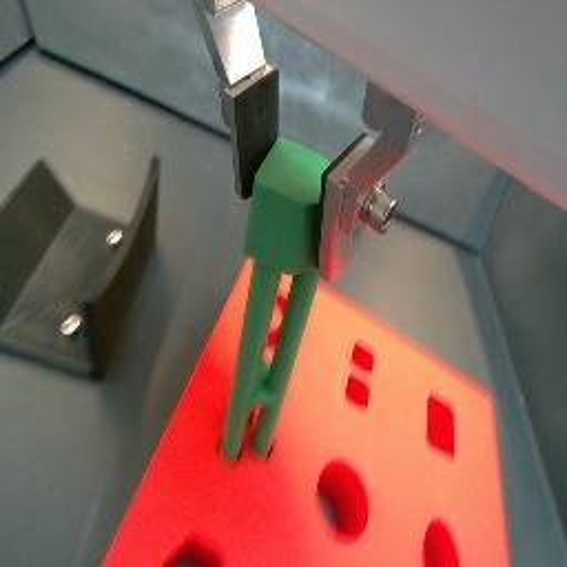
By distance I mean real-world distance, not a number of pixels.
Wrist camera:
How long would a straight line from point x=479, y=401 to point x=401, y=479 be? No need to be exact. Don't use digits. eleven centimetres
How long would a straight line from point x=317, y=348 to point x=464, y=224 be? No need to be exact. Don't use digits. thirty-four centimetres
How long would a straight line from point x=193, y=335 to point x=240, y=246 be? No need to be exact. Don't use digits. ten centimetres
Less than 57 centimetres between the lens and point x=317, y=348? yes
From this vantage point, how far off is point x=193, y=335? No need to be exact. Don't use digits. thirty centimetres
